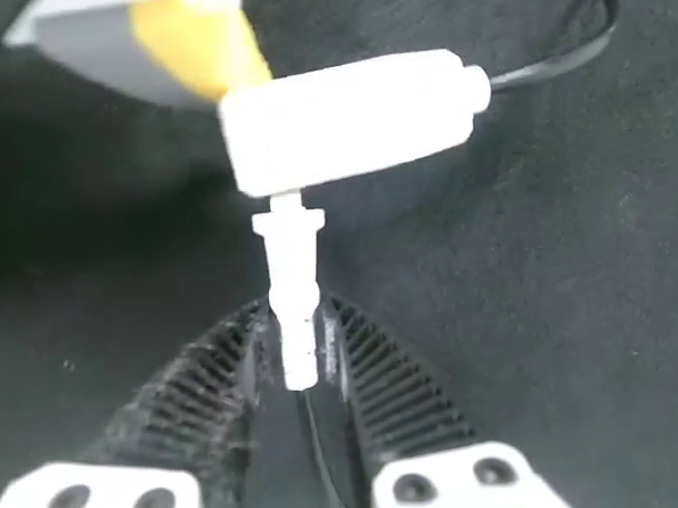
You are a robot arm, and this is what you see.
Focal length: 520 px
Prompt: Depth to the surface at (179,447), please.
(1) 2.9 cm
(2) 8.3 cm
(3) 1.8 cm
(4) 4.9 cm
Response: 2

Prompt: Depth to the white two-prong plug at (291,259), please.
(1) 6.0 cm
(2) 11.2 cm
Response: 2

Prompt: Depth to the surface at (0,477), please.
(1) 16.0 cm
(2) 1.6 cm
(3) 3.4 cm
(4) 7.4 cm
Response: 1

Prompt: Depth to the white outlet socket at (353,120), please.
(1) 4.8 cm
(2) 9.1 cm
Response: 2

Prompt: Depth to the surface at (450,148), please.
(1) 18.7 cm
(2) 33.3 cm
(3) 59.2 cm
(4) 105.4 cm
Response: 1

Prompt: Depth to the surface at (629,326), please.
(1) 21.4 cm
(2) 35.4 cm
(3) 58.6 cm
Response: 1

